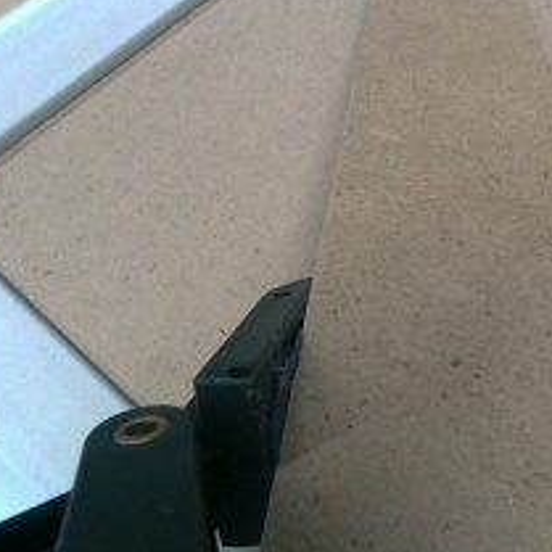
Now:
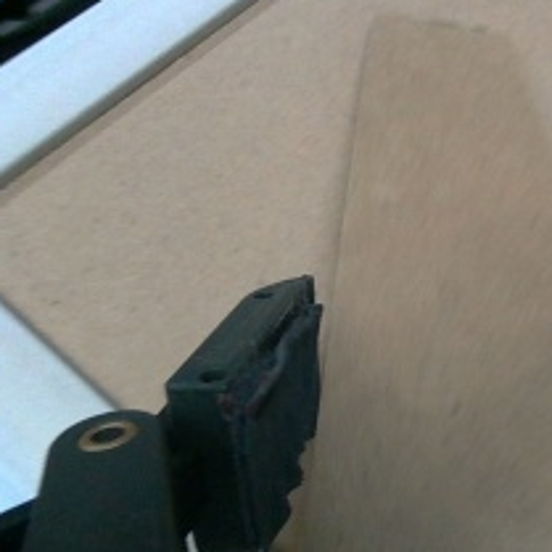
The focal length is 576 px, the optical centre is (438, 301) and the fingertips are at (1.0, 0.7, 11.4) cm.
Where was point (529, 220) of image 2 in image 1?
[541, 174]
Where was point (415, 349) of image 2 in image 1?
[414, 299]
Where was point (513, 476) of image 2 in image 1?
[521, 439]
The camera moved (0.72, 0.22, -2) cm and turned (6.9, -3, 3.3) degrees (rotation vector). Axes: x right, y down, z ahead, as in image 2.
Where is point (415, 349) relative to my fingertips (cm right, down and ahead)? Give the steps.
In image 1: (414, 299)
Lens distortion: small
With the camera's turn undone = (414, 299) rotated by (-6.9, 3, -3.3) degrees = (446, 369)
Disparity in x = 446 - 415 = 31 px
Pixels from centre = 446 - 438 = 8 px
Depth = (focal length * move right - pixels from centre * move ahead) / disparity = (576 * 0.72 - 8 * (-2)) / 31 = (414.72 - (-16)) / 31 = 430.72 / 31 = 13.9 cm
Right of the camera = (x - centre x) * depth / focal length = (415 - 438) * 13.9 / 576 = -0.6 cm
Down from the camera = (y - centre y) * depth / focal length = (349 - 301) * 13.9 / 576 = 1.2 cm
From the fingertips = (right, down, depth) - fingertips = (-0.6, 1.2, 13.9) - (1.0, 0.7, 11.4) = (-1.6, 0.5, 2.5) cm
Between the fingers? no
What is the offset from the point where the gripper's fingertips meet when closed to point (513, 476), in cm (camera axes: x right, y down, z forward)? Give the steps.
In image 1: (521, 439)
Lens distortion: small
With the camera's turn undone = (521, 439) rotated by (-6.9, 3, -3.3) degrees = (566, 510)
Disparity in x = 566 - 513 = 53 px
Pixels from centre = 566 - 438 = 128 px
Depth = (focal length * move right - pixels from centre * move ahead) / disparity = (576 * 0.72 - 128 * (-2)) / 53 = (414.72 - (-256)) / 53 = 670.72 / 53 = 12.7 cm
Right of the camera = (x - centre x) * depth / focal length = (513 - 438) * 12.7 / 576 = 1.7 cm
Down from the camera = (y - centre y) * depth / focal length = (476 - 301) * 12.7 / 576 = 3.9 cm
From the fingertips = (right, down, depth) - fingertips = (1.7, 3.9, 12.7) - (1.0, 0.7, 11.4) = (0.7, 3.2, 1.3) cm
Between the fingers? no
